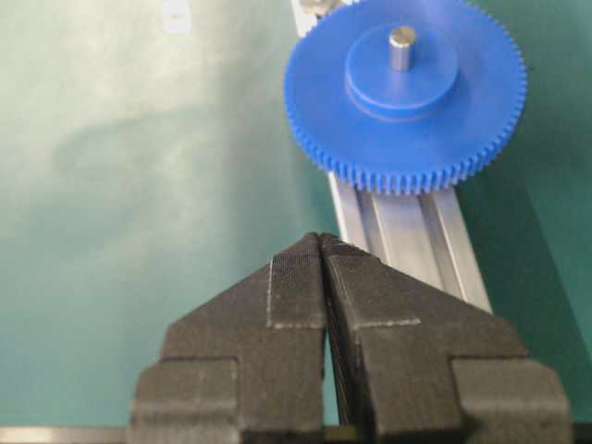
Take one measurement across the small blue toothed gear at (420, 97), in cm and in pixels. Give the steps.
True span ~ 12.0 cm
Edges: (284, 97), (524, 97)
Span in pixels = 524 - 284 = 240 px
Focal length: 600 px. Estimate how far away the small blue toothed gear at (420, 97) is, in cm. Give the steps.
Distance = focal length * true span / span in pixels = 600 * 12.0 / 240 = 30.0 cm
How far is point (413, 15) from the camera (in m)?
0.326
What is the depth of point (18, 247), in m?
0.379
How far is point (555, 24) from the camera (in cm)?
40.1
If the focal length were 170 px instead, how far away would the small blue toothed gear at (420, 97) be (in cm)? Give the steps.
Distance = focal length * true span / span in pixels = 170 * 12.0 / 240 = 8.5 cm
